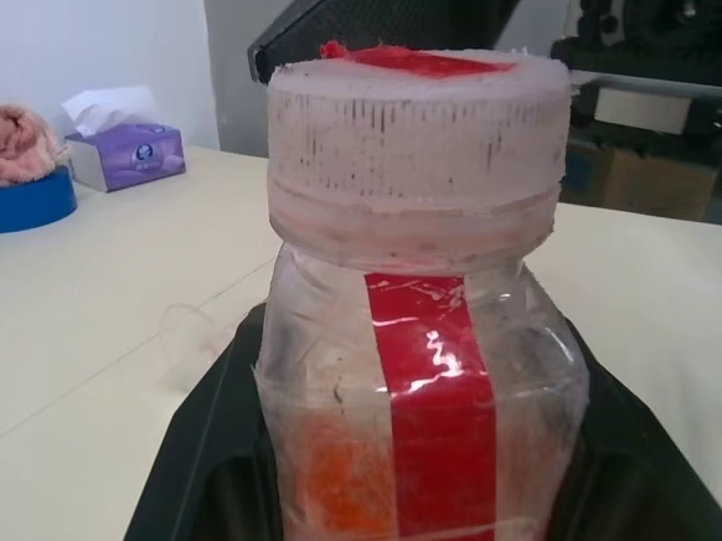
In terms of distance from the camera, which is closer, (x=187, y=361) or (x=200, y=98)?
(x=187, y=361)

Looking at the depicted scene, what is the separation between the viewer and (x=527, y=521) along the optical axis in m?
0.061

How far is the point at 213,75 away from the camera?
34.77 inches

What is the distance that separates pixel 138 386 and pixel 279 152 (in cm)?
28.1

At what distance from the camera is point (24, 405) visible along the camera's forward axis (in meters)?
0.282

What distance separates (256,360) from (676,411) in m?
0.287

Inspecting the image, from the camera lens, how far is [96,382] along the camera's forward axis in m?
0.300

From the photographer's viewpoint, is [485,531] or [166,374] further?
[166,374]

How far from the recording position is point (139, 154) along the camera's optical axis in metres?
0.651

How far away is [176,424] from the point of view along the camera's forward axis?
63mm

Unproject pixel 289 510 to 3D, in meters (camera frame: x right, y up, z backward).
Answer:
(-0.009, -0.031, -0.063)

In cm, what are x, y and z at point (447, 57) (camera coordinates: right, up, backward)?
(1.1, 2.8, -6.3)

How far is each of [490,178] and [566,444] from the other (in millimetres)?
34

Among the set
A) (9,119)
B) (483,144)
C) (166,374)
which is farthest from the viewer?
(9,119)

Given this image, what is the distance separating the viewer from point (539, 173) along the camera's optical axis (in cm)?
5.8

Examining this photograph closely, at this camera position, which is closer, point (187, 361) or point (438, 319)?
point (438, 319)

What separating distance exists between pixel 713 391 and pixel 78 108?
0.729m

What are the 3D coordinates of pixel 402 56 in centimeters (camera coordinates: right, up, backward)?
(0.5, 2.8, -6.4)

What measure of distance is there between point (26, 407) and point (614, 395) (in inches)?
12.62

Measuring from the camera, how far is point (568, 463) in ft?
0.201

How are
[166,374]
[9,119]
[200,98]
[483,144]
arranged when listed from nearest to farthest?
[483,144] < [166,374] < [9,119] < [200,98]

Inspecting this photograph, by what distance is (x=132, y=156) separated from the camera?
0.643 metres

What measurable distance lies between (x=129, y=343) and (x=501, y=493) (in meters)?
0.328
